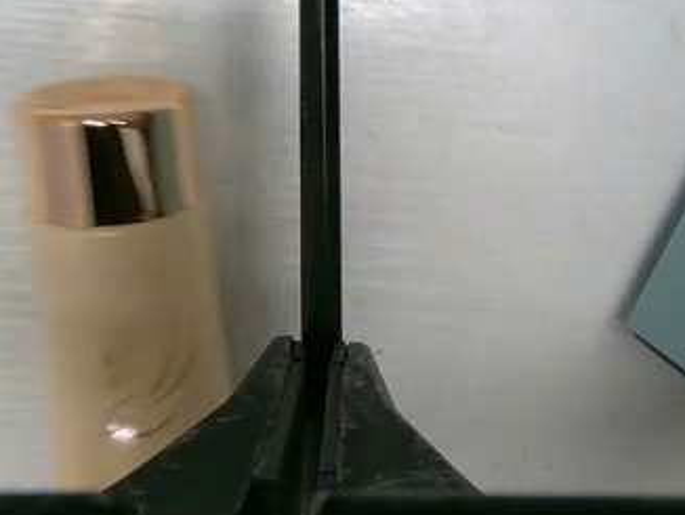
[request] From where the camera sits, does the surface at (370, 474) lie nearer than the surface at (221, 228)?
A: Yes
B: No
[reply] A: Yes
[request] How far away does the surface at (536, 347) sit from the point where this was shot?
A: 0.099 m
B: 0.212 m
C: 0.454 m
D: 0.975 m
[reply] B: 0.212 m
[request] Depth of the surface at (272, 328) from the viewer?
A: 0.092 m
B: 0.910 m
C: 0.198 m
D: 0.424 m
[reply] C: 0.198 m
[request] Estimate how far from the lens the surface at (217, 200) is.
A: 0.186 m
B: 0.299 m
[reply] A: 0.186 m
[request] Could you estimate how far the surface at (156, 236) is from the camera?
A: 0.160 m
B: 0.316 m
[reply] A: 0.160 m
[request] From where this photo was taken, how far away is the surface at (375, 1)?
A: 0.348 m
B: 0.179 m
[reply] B: 0.179 m
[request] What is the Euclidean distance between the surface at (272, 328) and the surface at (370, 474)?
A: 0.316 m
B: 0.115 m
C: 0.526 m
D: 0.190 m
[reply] B: 0.115 m
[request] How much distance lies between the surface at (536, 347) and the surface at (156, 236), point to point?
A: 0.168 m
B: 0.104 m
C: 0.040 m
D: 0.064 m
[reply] B: 0.104 m
